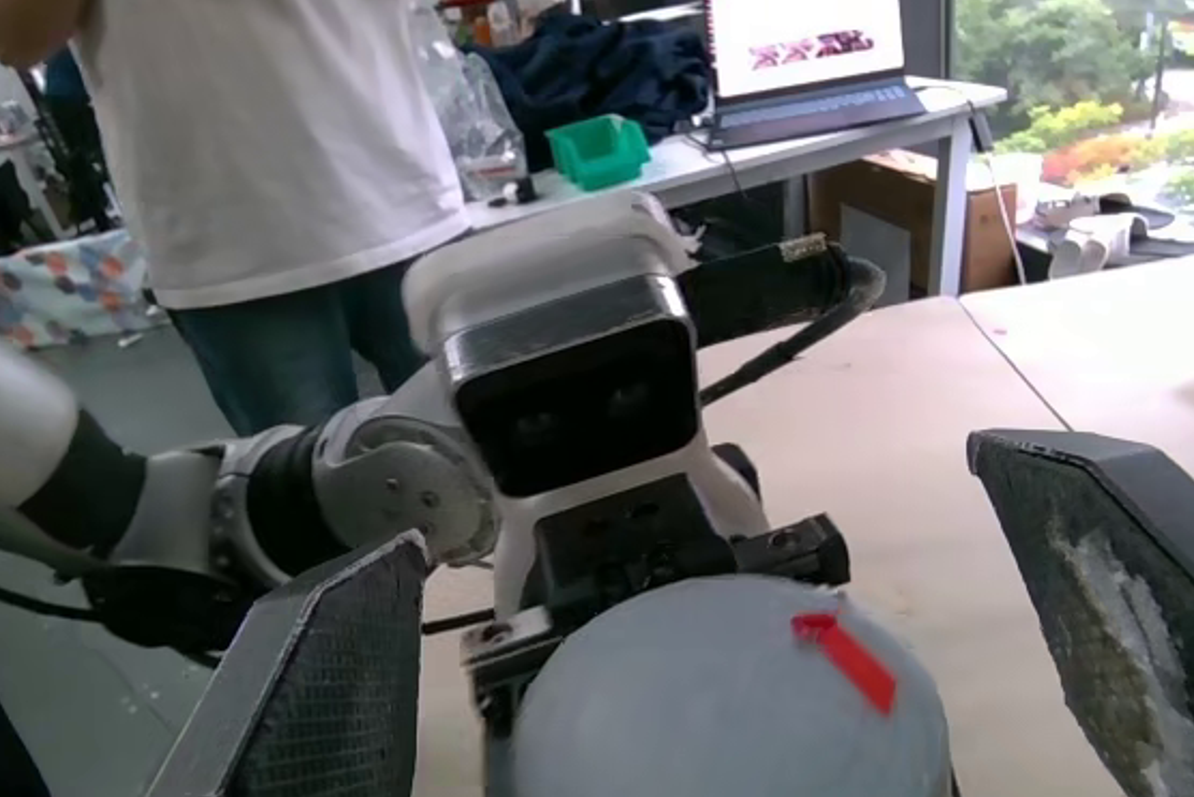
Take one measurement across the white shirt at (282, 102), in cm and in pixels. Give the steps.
Actual size ≈ 36.8 cm
Edge pixels: (108, 152), (418, 65)
Size in pixels = √((418 - 108)² + (152 - 65)²) = 322 px
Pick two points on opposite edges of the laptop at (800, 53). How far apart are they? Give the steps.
Actual size ≈ 32.4 cm
Edge pixels: (713, 69), (901, 36)
Size in pixels = √((901 - 713)² + (69 - 36)²) = 191 px
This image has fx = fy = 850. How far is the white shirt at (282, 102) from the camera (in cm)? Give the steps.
Distance = focal length × actual size / size in pixels = 850 × 36.8 / 322 = 97.1 cm
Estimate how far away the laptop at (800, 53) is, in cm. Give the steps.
Distance = focal length × actual size / size in pixels = 850 × 32.4 / 191 = 144.2 cm
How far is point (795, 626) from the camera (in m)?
0.10
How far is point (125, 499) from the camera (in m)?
0.30
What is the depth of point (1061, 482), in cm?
8.3
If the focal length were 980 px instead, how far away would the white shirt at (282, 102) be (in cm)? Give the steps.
Distance = focal length × actual size / size in pixels = 980 × 36.8 / 322 = 112.0 cm
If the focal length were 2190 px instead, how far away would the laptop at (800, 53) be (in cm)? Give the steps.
Distance = focal length × actual size / size in pixels = 2190 × 32.4 / 191 = 371.5 cm
